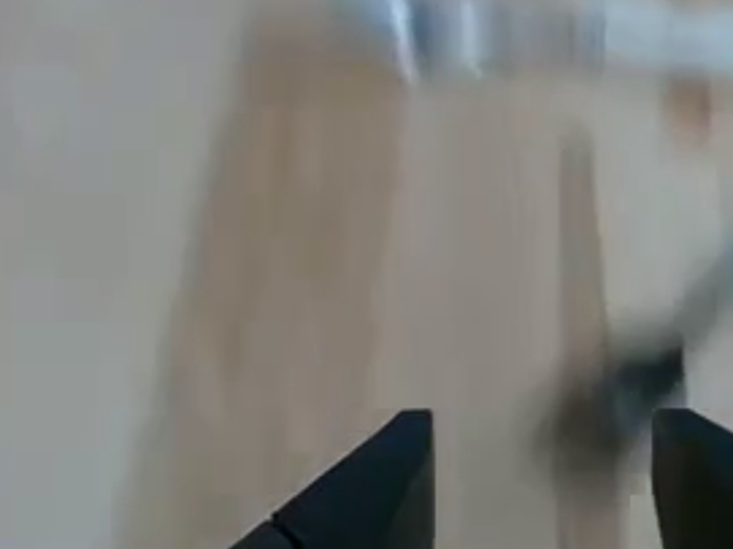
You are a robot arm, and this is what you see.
Input: Is pixel [572, 344] nearer the camera than pixel [374, 496] is?
A: No
B: Yes
Output: A
Input: I need the actual distance from pixel [374, 496] to pixel [582, 155], not the on-screen one.
A: 17.9 cm
B: 27.6 cm
C: 42.5 cm
Output: A
Input: Find the distance between pixel [582, 155] and the camera.
A: 17.0 cm
B: 24.0 cm
C: 12.1 cm
Output: B
Input: Depth to pixel [647, 290], please.
A: 10.9 cm
B: 21.6 cm
Output: B
